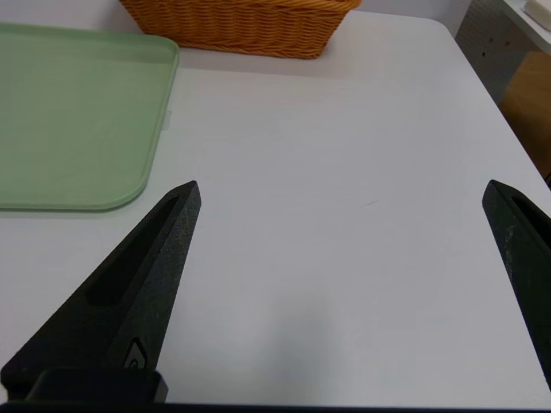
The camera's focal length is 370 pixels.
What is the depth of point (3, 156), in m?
0.317
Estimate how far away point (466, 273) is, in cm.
30.5
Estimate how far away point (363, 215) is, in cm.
33.0
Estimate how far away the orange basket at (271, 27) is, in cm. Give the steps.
Real size ~ 23.3 cm
Edges: (141, 29), (336, 29)
Apparent size = 336 - 141 = 195 px
Distance from the camera = focal length * real size / apparent size = 370 * 23.3 / 195 = 44.2 cm
